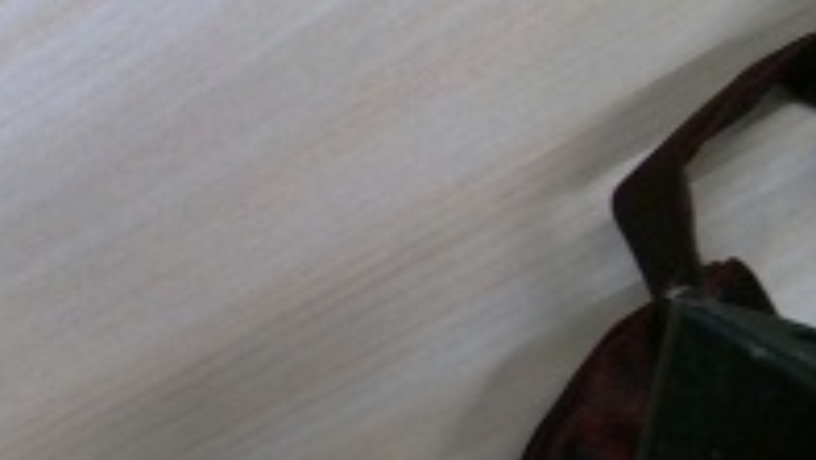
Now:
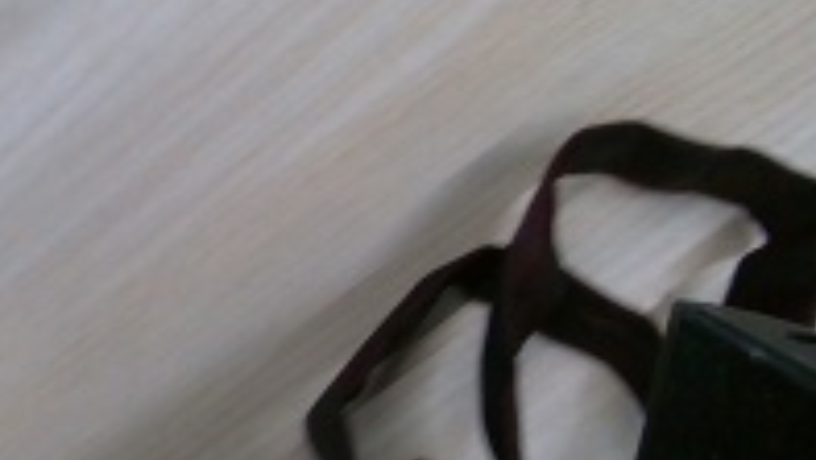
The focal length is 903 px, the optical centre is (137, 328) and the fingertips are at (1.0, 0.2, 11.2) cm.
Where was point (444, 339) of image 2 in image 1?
[780, 129]
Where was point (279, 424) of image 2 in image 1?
[581, 202]
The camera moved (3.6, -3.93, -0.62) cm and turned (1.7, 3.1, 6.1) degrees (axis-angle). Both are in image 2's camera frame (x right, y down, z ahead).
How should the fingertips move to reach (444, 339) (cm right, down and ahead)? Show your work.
Match in image 1: (780, 129)
Lens distortion: small
Corrected for the turn = (780, 129) rotated by (-1.7, -3.1, -6.1) degrees = (683, 102)
Disparity in x = 683 - 444 = 239 px
Pixels from centre = 683 - 137 = 546 px
Depth = (focal length · move right - pixels from centre · move ahead) / disparity = (903 · 3.6 - 546 · (-0.62)) / 239 = (3250.8 - (-338.52)) / 239 = 3589.32 / 239 = 15.0 cm
Right of the camera = (x - centre x) · depth / focal length = (444 - 137) · 15.0 / 903 = 5.1 cm
Down from the camera = (y - centre y) · depth / focal length = (339 - 328) · 15.0 / 903 = 0.2 cm
Offset = (right, down, depth) - fingertips = (5.1, 0.2, 15.0) - (1.0, 0.2, 11.2) = (4.1, 0.0, 3.8) cm
Would the fingertips close on that exact spot? no
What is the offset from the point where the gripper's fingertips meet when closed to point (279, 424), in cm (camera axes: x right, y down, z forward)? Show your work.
Match in image 1: (581, 202)
Lens distortion: small
Corrected for the turn = (581, 202) rotated by (-1.7, -3.1, -6.1) degrees = (506, 189)
Disparity in y = 189 - 424 = -235 px
Pixels from centre = 189 - 328 = -139 px
Depth = (focal length · move down - pixels from centre · move ahead) / disparity = (903 · (-3.93) - (-139) · (-0.62)) / (-235) = (-3548.79 - 86.18) / (-235) = -3634.97 / (-235) = 15.5 cm
Right of the camera = (x - centre x) · depth / focal length = (279 - 137) · 15.5 / 903 = 2.4 cm
Down from the camera = (y - centre y) · depth / focal length = (424 - 328) · 15.5 / 903 = 1.6 cm
Offset = (right, down, depth) - fingertips = (2.4, 1.6, 15.5) - (1.0, 0.2, 11.2) = (1.4, 1.4, 4.3) cm
Would the fingertips close on that exact spot? no
